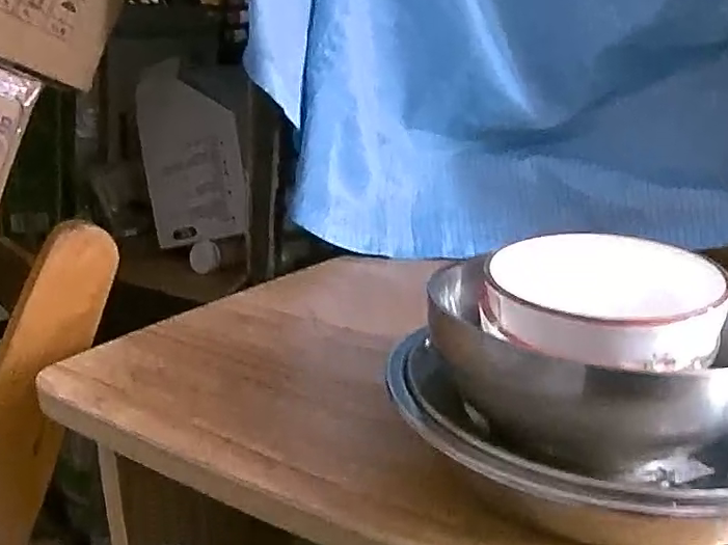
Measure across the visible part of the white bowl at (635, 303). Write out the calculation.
True size: about 8.1 cm
Opposite edges: (483, 281), (724, 318)
Apparent size = sqrt((724 - 483)^2 + (318 - 281)^2) = 244 px
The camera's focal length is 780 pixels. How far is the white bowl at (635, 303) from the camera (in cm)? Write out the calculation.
Distance from the camera = focal length * true size / apparent size = 780 * 8.1 / 244 = 25.9 cm
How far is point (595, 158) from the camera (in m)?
0.562
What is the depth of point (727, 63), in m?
0.548
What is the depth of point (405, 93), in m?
0.530
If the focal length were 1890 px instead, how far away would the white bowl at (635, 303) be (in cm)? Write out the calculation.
Distance from the camera = focal length * true size / apparent size = 1890 * 8.1 / 244 = 62.7 cm
